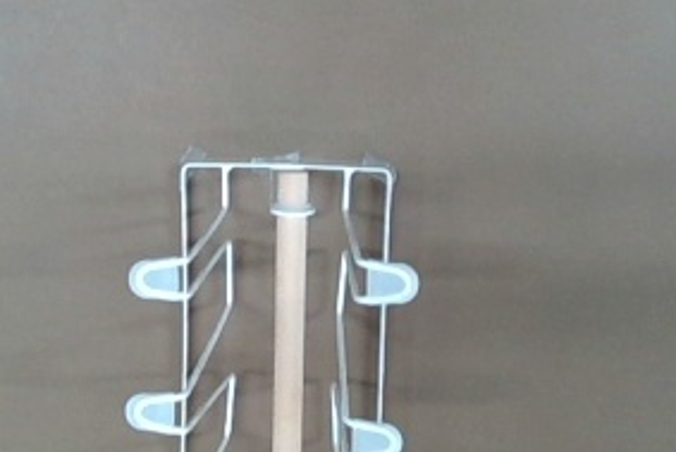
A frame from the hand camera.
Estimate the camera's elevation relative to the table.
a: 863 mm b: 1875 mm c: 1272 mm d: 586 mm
d
